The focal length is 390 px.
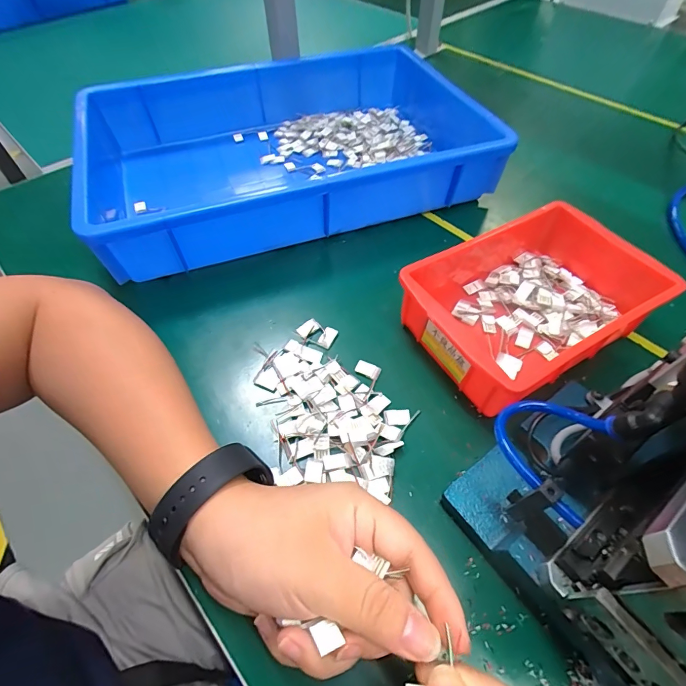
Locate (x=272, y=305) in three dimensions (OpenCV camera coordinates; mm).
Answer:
(-67, -35, 367)

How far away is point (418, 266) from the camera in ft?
1.039

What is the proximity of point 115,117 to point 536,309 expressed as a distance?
48.9cm

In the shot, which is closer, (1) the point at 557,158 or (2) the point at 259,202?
(2) the point at 259,202

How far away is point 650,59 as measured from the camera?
0.803 m

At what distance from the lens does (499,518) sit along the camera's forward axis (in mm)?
249

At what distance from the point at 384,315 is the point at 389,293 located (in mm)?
29

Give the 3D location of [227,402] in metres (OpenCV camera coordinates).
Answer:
(-0.092, 0.047, 0.308)

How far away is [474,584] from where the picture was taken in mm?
241

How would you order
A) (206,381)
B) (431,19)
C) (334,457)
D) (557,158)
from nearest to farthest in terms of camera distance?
(334,457) → (206,381) → (557,158) → (431,19)

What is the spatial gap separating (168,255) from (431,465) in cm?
28.7

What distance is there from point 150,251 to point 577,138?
0.550 meters

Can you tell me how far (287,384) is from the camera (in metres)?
0.314

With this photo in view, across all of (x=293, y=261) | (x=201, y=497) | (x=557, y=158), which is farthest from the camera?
(x=557, y=158)

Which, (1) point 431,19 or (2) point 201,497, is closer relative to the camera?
(2) point 201,497

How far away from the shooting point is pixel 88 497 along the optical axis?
882 millimetres

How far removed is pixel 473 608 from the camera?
23.4cm

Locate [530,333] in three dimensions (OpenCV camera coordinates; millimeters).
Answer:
(165, -9, 341)

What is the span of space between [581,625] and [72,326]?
1.106 ft

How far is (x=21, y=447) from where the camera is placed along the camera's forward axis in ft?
2.876

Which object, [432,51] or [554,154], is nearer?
[554,154]

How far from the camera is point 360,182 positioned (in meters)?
0.358

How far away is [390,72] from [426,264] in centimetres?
36.2
